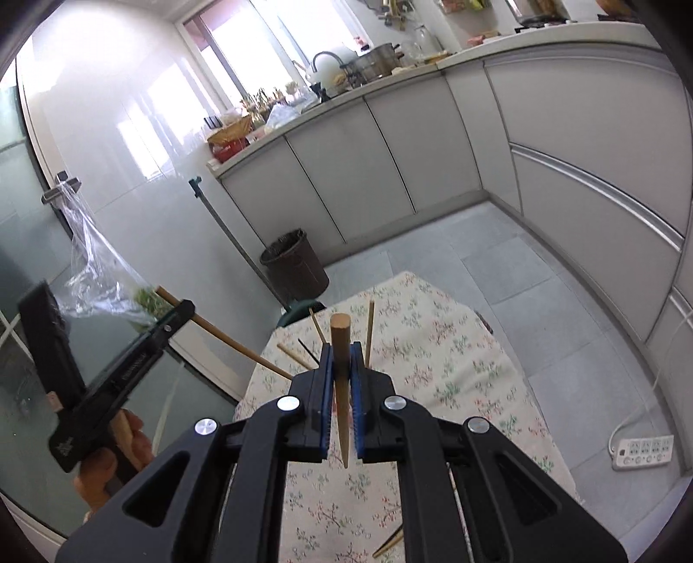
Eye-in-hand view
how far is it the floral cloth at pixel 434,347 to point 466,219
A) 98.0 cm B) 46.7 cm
A
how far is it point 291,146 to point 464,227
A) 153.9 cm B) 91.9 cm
B
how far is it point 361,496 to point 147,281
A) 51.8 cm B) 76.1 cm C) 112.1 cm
B
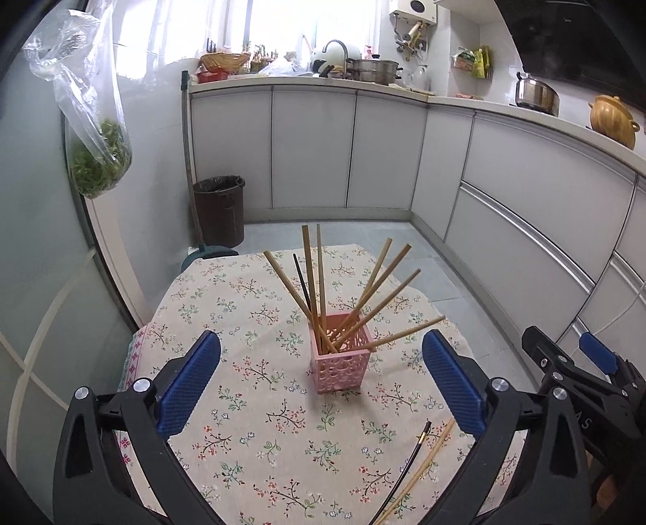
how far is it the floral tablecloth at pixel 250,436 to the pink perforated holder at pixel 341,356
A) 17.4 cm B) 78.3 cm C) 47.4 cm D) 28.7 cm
A
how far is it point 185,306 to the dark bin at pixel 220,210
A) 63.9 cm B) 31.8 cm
A
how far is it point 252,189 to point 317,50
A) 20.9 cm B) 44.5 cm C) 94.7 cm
C
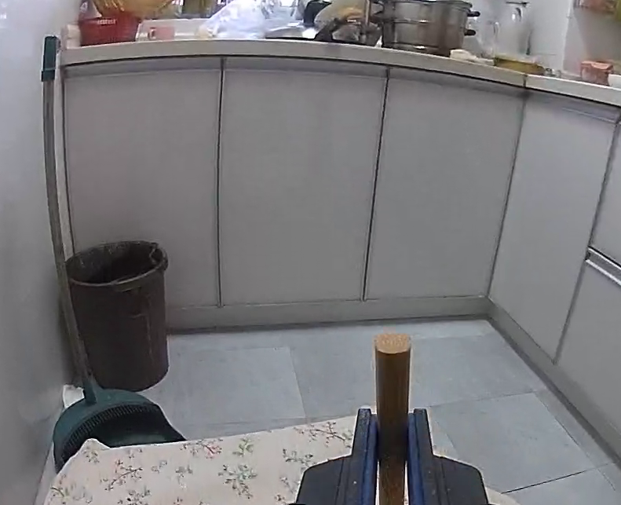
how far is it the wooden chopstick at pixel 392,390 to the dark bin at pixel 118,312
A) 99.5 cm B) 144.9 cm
A
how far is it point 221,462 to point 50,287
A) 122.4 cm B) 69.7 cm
B
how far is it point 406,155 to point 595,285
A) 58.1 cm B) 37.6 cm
A
